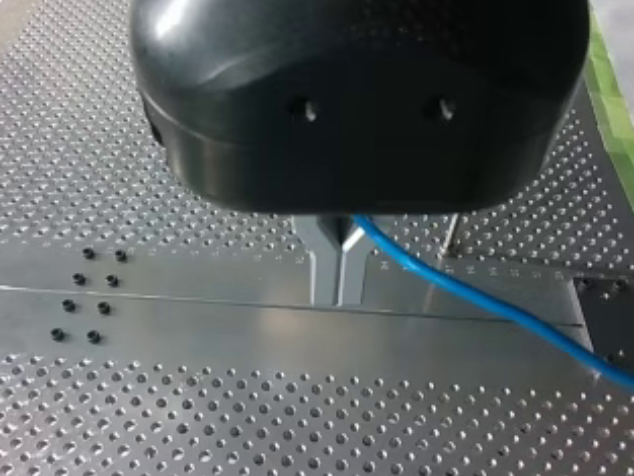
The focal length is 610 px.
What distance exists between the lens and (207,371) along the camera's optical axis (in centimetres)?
49.4

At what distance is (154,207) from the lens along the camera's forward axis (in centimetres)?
61.4

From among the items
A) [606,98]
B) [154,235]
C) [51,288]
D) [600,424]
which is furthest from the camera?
[606,98]

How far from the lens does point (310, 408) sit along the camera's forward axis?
0.475m

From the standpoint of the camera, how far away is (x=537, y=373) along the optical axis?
19.99 inches

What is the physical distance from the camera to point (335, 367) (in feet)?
1.644

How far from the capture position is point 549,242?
1.997ft

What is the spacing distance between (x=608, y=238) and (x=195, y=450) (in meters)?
0.439

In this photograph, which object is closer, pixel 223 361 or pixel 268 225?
pixel 223 361

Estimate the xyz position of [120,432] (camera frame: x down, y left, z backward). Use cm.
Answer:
(14.6, 14.7, -45.3)

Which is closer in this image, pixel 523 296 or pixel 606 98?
pixel 523 296

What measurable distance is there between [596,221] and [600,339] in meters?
0.149

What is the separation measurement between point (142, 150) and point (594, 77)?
56.9cm

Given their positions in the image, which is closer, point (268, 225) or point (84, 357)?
point (84, 357)

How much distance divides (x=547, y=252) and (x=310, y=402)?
0.280 m

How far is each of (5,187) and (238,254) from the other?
0.847 ft

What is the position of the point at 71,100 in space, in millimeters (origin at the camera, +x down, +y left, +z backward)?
(-163, 291, -727)

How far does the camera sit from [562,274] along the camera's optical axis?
58.1 cm

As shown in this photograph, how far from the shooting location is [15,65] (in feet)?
2.523

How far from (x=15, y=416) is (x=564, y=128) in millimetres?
640

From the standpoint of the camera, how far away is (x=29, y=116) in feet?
2.303

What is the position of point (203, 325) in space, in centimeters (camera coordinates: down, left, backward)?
(7.5, 9.7, -52.1)

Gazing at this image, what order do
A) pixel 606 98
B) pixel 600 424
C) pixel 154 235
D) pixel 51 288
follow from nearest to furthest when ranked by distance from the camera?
1. pixel 600 424
2. pixel 51 288
3. pixel 154 235
4. pixel 606 98
